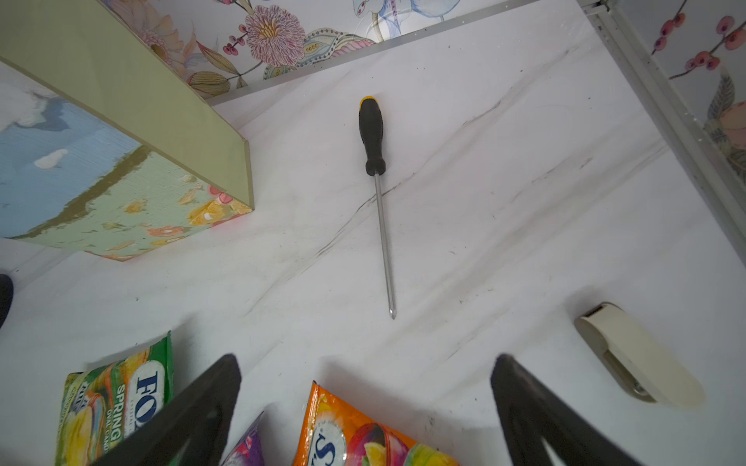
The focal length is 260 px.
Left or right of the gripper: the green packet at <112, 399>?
left
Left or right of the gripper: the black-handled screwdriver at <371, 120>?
right
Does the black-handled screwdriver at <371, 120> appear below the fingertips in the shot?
no
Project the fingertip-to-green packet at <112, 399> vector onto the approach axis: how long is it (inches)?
4.0
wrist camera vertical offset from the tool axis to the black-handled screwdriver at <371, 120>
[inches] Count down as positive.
-1.9
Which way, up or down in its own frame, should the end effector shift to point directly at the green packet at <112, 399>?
down
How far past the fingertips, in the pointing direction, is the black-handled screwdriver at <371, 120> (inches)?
10.4
